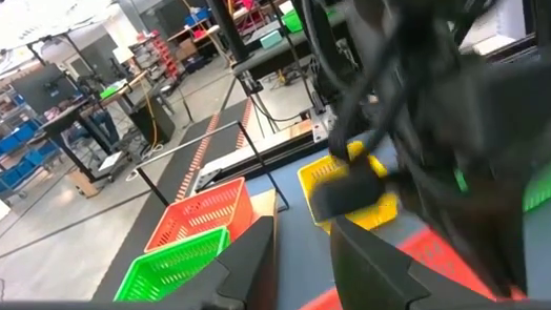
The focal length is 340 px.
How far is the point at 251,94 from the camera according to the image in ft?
3.81

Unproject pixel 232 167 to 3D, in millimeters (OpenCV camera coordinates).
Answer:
(-99, 30, 786)

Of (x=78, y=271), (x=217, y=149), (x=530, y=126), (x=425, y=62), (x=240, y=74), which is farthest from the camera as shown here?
(x=217, y=149)

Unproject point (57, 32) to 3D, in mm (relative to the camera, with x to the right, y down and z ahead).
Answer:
(-2663, -1499, 4162)

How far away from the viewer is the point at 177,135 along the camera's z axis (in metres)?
3.99

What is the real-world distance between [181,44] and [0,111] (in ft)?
7.95

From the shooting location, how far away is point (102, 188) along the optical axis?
150.51 inches

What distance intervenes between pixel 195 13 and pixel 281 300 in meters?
4.95

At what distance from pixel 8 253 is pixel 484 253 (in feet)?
14.91

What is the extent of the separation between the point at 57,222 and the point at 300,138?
3.83 m

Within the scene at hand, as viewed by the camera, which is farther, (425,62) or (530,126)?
(425,62)

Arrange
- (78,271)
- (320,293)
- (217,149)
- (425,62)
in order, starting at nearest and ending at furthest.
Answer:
(425,62)
(320,293)
(78,271)
(217,149)

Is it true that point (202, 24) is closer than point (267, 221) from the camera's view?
No

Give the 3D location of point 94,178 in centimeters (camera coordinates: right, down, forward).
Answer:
(-203.7, 26.1, 377.4)

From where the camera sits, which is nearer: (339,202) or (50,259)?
(339,202)

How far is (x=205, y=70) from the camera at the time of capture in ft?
16.97

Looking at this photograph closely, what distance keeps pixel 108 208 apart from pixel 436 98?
355.2 cm

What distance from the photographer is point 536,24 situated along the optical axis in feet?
1.92

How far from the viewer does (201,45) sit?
5.01 metres

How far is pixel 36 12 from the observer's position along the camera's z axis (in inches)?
159.22

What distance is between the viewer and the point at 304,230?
0.52 metres

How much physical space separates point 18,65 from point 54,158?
126.7 cm

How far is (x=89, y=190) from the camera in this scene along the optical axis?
12.231ft
